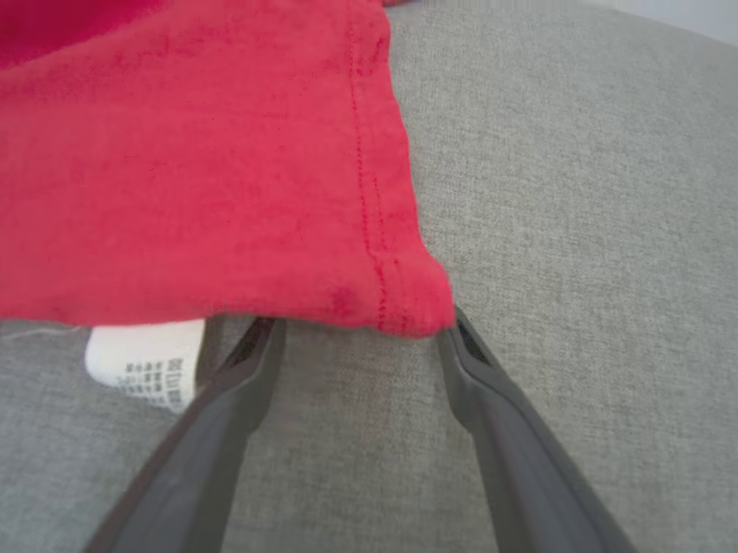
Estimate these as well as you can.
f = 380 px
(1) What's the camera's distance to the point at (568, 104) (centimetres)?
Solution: 16.2 centimetres
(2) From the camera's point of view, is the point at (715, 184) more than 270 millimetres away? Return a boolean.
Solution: False
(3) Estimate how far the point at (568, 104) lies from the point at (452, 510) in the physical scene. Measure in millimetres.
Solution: 164 millimetres
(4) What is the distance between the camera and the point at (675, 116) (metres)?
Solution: 0.170 metres
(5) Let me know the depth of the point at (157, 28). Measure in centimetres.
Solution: 13.7 centimetres
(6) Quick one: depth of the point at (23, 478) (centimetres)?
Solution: 8.1 centimetres
